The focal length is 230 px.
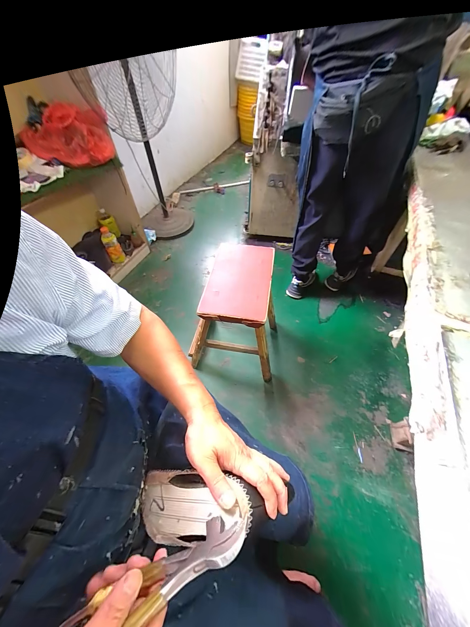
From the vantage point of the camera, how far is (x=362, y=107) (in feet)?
1.938

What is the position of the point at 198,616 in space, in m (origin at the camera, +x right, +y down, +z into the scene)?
(-0.050, 0.406, 0.303)

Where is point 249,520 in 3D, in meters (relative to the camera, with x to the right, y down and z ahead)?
(0.016, 0.232, 0.253)

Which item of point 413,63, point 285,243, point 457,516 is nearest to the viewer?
point 457,516

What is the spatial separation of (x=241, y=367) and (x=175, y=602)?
30.44 inches

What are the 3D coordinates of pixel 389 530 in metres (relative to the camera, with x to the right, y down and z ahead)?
(0.502, 0.701, 0.731)

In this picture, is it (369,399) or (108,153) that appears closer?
(369,399)

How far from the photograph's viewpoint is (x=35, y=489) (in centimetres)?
20.9

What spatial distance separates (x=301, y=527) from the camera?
0.396 meters

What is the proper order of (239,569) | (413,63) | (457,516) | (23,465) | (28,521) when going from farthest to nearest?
(413,63), (239,569), (457,516), (28,521), (23,465)

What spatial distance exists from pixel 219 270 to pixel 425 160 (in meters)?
0.854

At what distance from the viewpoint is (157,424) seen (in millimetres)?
412

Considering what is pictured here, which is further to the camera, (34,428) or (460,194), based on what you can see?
(460,194)

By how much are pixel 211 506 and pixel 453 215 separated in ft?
2.809

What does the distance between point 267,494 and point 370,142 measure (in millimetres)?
875

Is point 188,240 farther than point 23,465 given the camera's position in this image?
Yes

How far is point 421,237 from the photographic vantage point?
0.557 metres

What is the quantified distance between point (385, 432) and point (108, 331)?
106.1cm

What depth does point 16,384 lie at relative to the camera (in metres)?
0.193

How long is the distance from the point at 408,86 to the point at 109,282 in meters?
0.819

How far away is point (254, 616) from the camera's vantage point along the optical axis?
12.63 inches

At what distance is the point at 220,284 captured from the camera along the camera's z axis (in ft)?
2.514

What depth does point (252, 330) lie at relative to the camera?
1172 mm
